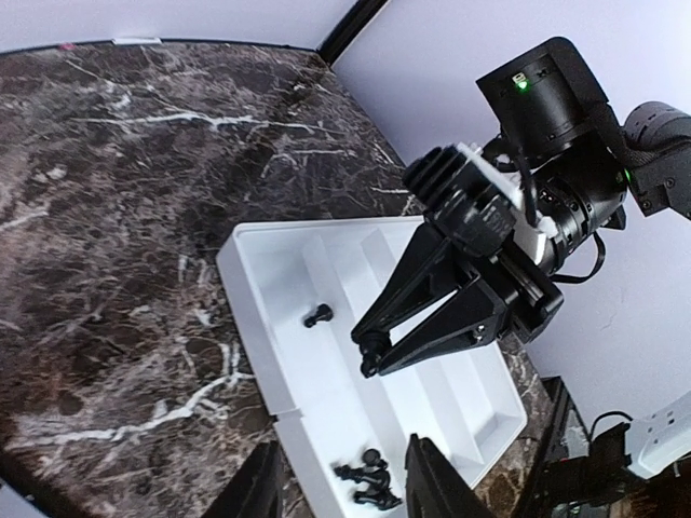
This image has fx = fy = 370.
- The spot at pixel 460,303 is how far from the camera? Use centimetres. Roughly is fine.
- Roughly 18 cm.
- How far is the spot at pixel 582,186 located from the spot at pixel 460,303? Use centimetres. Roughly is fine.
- About 11 cm, straight-line.
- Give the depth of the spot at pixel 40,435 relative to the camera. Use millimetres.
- Close to 151 mm.
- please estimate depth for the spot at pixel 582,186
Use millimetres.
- 188 mm from the camera.
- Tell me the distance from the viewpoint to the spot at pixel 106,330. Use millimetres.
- Depth: 207 mm.
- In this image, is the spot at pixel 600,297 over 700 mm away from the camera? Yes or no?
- No.
